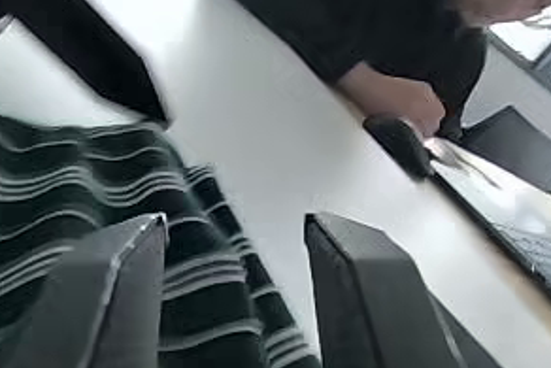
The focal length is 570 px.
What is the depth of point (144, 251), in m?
0.085
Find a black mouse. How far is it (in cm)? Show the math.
Location: (395, 134)
Edges: (375, 116), (431, 172)
Apparent span = √((431 - 375)² + (172 - 116)²) = 79 px
Real span ≈ 10.5 cm
Distance = focal length · real span / apparent span = 570 · 10.5 / 79 = 75.8 cm
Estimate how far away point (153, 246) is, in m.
0.092
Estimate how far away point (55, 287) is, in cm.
7.1
